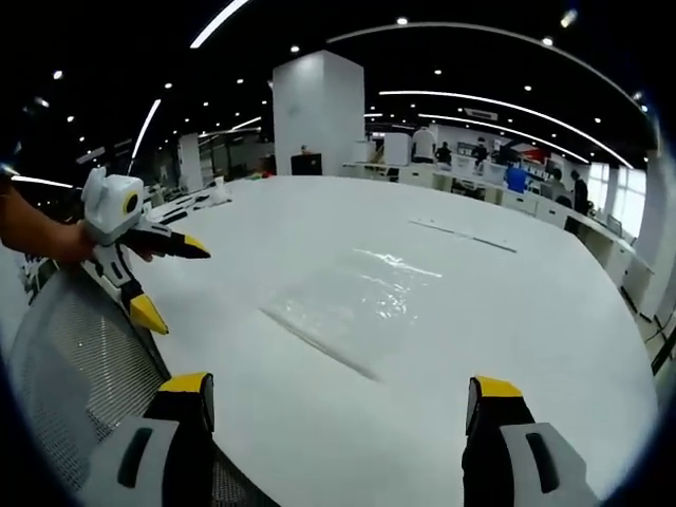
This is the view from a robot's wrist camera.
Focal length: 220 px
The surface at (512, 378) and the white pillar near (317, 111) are 9.7 feet apart.
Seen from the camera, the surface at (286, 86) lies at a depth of 7.1 feet.
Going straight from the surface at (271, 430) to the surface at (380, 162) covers 8.4 feet.
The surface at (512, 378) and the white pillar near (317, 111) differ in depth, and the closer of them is the surface at (512, 378).
